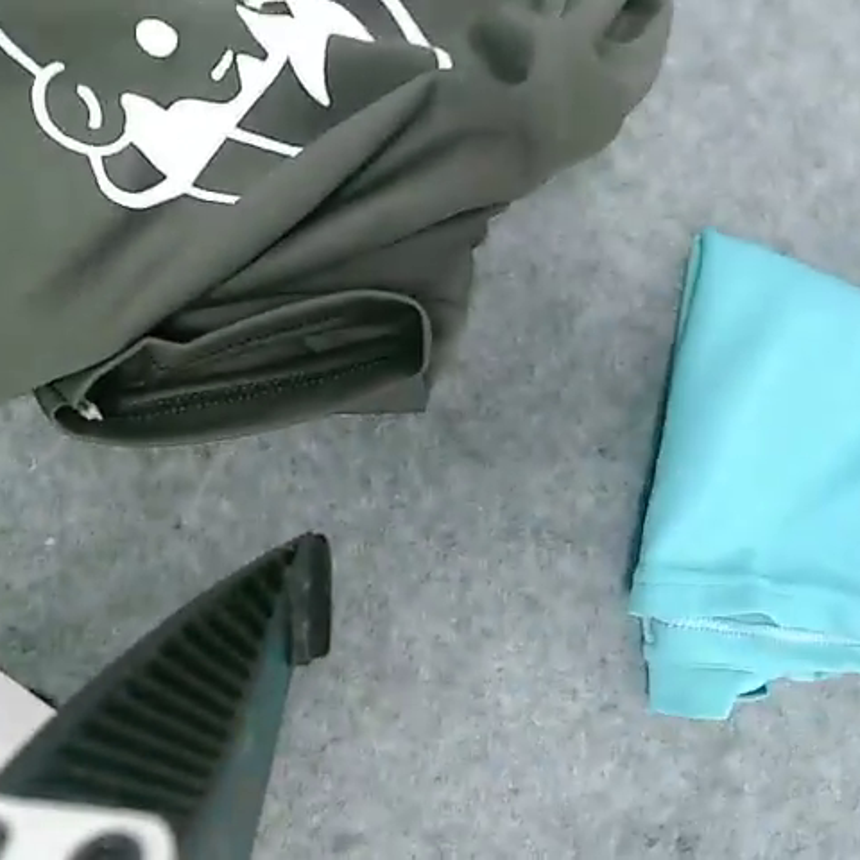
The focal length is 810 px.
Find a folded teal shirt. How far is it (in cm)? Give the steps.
Position in the image: (799, 504)
Edges: (790, 258), (790, 679)
Span in the image = 679 - 258 = 421 px
Physical span ≈ 16.3 cm
Depth = focal length · physical span / span in the image = 810 · 16.3 / 421 = 31.4 cm
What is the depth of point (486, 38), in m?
0.24
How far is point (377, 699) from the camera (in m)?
0.28
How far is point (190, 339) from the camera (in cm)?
23.8
